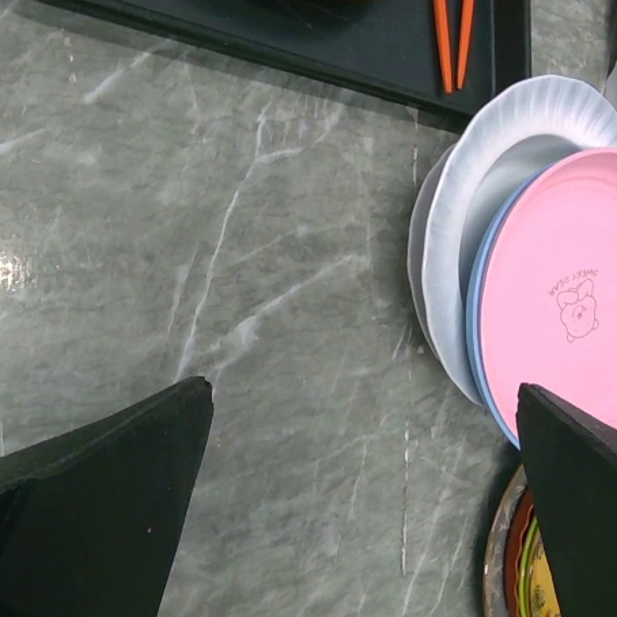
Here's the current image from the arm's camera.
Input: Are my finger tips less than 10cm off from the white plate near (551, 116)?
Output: No
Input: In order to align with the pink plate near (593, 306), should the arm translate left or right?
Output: right
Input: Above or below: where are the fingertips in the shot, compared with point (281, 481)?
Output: Above
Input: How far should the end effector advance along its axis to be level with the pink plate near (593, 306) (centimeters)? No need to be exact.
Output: 16
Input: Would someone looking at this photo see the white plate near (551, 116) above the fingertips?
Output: Yes
